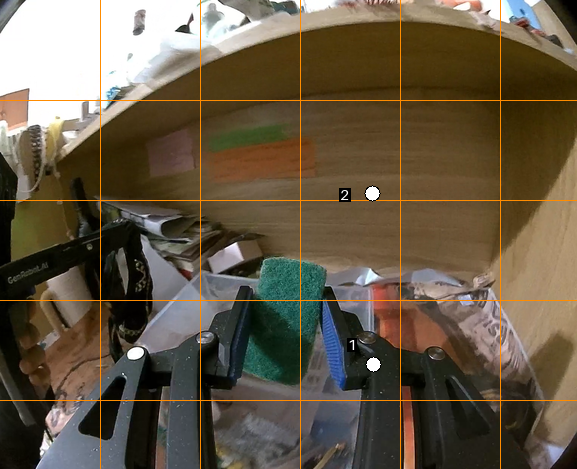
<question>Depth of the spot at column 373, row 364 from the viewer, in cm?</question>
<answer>6.3 cm</answer>
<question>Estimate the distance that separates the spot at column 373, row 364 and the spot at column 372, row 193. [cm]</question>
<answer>30.8 cm</answer>
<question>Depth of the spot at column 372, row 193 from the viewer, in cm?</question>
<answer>33.5 cm</answer>
